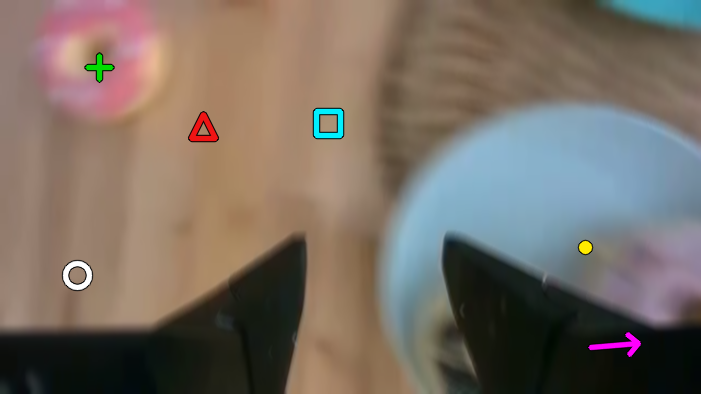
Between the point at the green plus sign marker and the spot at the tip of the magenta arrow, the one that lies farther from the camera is the point at the green plus sign marker.
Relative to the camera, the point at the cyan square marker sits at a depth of 8.8 inches.
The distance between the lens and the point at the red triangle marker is 9.3 inches.
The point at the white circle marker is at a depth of 9.7 inches.
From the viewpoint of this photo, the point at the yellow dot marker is 7.9 inches away.
